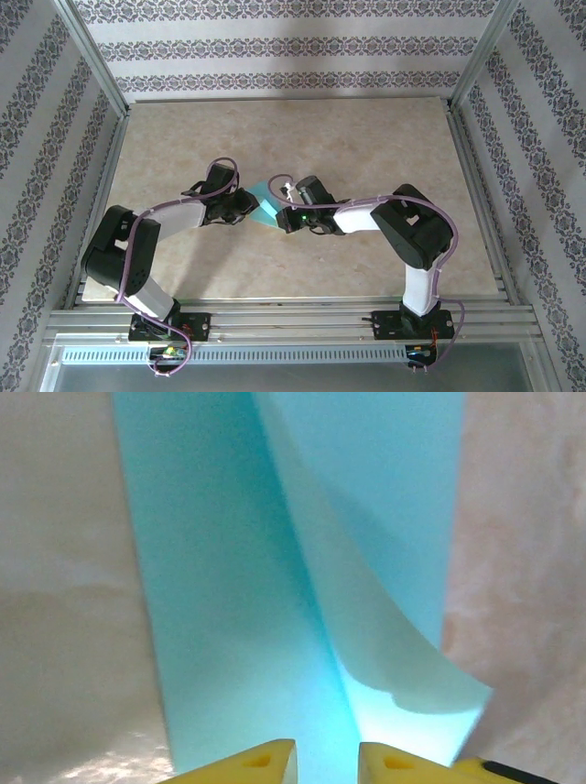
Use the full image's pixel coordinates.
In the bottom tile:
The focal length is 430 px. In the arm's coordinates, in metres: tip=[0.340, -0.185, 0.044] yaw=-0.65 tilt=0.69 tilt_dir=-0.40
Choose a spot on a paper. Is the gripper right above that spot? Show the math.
Paper: pixel (234, 582)
Spot straight below the gripper: (258, 705)
Error right in the picture ~ -0.004 m
Error up in the picture ~ 0.036 m
Picture right, in the arm's axes = (cos(yaw), sin(yaw)) = (cos(-0.65), sin(-0.65)) = (0.796, -0.605)
Picture up, in the arm's axes = (-sin(yaw), cos(yaw)) = (0.605, 0.796)
Move = error right * picture right + error up * picture up = -0.004 * (0.796, -0.605) + 0.036 * (0.605, 0.796) = (0.019, 0.031) m
Target = tip + move = (0.340, -0.185) + (0.019, 0.031) = (0.359, -0.154) m
Length of the move = sqrt(0.019**2 + 0.031**2) = 0.036 m
Lined up (within 0.02 m)? 0.036 >= 0.02, so no
